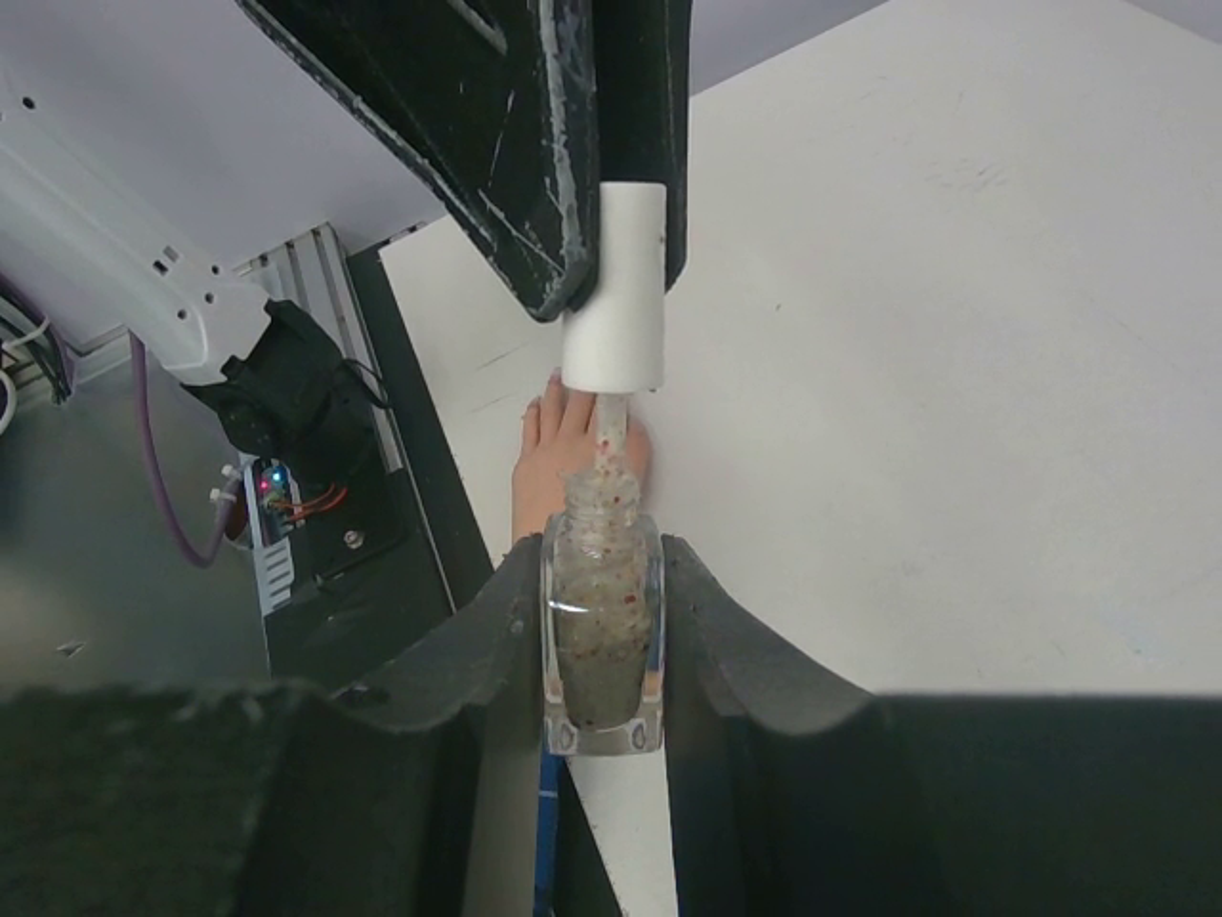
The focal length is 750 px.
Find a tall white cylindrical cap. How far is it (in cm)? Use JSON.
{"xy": [617, 333], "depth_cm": 10.9}
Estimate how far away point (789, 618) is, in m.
0.44
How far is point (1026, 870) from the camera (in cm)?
3.0
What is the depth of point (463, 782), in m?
0.06
